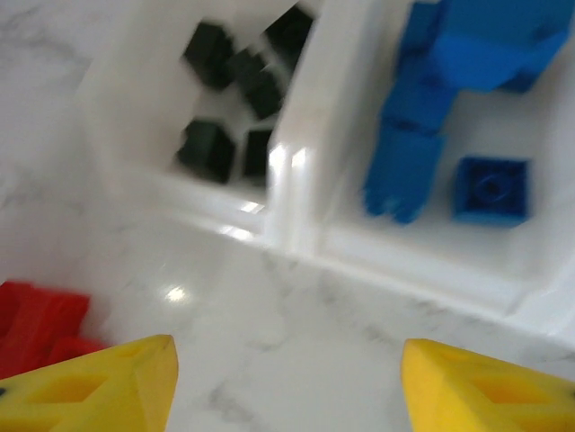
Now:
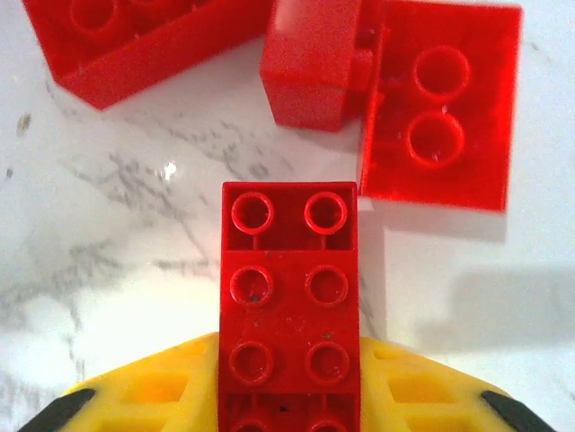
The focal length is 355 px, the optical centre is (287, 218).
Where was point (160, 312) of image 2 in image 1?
out of view
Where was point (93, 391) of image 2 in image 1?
on the gripper
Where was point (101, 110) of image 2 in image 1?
out of view
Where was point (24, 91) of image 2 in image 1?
out of view
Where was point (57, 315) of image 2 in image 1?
out of view
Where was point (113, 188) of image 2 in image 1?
out of view
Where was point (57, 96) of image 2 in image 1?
out of view
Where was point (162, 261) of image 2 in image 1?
out of view
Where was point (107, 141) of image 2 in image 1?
out of view
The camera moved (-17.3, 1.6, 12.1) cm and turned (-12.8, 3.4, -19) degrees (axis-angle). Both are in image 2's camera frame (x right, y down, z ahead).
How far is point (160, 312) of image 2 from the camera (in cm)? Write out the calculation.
Match in image 1: out of view, so can't triangulate
Depth ≈ 10.4 cm
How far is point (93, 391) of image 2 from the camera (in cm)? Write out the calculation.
Match in image 1: it moves with the camera, so can't triangulate
Depth ≈ 6.3 cm
